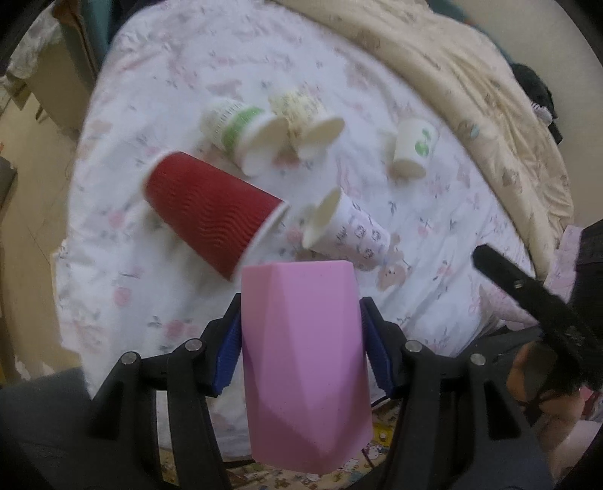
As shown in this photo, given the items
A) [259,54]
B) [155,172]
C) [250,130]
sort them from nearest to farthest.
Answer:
[155,172] < [250,130] < [259,54]

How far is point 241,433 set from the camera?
173 millimetres

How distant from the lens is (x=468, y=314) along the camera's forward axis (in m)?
0.271

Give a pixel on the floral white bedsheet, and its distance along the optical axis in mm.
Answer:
(433, 234), 308 mm

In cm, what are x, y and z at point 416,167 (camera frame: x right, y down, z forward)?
(15.8, -10.4, 28.4)

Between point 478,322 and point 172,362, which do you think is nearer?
point 172,362

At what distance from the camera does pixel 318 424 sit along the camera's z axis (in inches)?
2.83

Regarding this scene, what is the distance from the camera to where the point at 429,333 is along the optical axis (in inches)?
10.14

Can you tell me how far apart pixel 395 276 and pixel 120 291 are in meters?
0.303

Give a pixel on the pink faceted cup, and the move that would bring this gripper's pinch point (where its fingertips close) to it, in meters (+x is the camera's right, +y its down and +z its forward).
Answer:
[305,362], offset (0.001, 0.008, -0.055)

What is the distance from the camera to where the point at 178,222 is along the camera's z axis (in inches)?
6.62

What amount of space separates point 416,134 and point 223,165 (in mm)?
262

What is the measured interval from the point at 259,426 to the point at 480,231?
439 mm

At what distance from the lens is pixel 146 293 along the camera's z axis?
182 millimetres

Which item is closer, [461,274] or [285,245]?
[285,245]

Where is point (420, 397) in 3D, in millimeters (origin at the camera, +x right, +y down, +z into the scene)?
(35, 46, 50)

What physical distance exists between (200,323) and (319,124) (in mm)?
231

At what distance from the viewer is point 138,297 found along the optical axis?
6.95 inches

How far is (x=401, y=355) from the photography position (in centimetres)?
7.3
